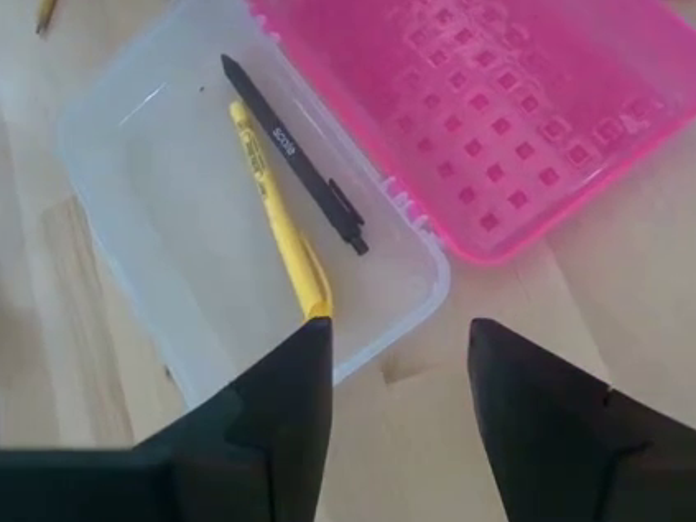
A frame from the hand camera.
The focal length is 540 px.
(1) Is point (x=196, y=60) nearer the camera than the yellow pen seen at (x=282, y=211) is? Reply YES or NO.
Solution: NO.
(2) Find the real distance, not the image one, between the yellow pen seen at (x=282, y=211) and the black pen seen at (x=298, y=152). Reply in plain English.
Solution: Roughly 3.3 centimeters.
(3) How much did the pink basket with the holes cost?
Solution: Can't tell from the photo
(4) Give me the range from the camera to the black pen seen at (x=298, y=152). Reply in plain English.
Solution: The black pen seen at (x=298, y=152) sits about 27.5 centimeters away.
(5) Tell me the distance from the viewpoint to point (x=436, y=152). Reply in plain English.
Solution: I'd estimate 26.4 centimeters.
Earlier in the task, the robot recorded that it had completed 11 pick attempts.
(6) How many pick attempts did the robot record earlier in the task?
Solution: The robot recorded 11 pick attempts.
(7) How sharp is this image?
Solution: It is somewhat soft and slightly blurry, though the main objects are still easy to make out.
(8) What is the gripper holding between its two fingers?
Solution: Nothing
